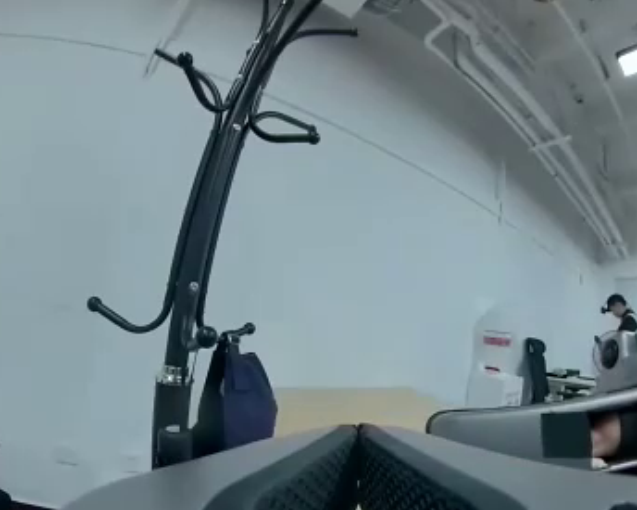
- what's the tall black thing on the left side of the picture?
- a coat stand
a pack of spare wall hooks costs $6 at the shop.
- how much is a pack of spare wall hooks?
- $6
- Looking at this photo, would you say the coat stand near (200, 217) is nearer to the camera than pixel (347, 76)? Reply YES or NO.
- YES
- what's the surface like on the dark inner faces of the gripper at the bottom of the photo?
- they're covered in a bumpy, grid-like texture.
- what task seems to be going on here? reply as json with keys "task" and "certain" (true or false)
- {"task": "hanging up or taking down a dark blue fabric item at a coat stand", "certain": false}
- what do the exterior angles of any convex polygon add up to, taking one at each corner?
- they always add up to 360 degrees.
